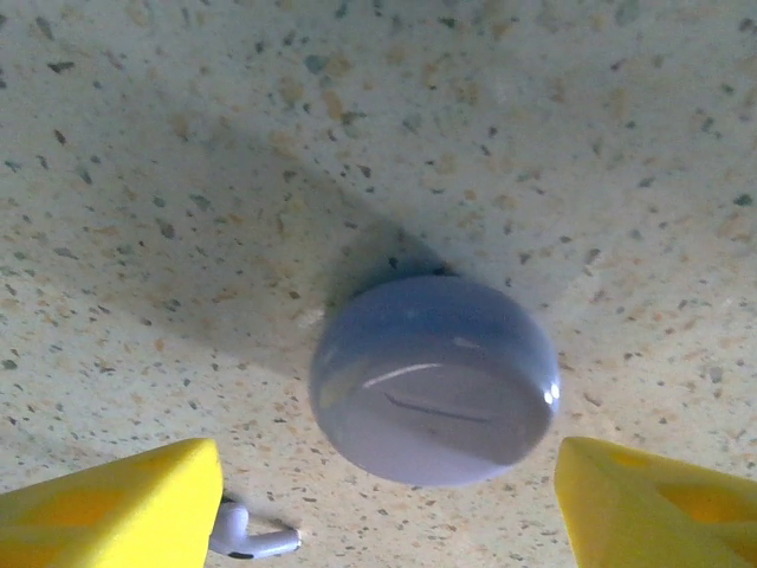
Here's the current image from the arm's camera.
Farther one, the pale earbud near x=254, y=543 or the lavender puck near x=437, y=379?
the pale earbud
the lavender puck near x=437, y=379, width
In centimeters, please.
4.7 cm
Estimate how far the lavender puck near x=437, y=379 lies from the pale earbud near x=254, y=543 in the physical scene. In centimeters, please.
9.6 cm
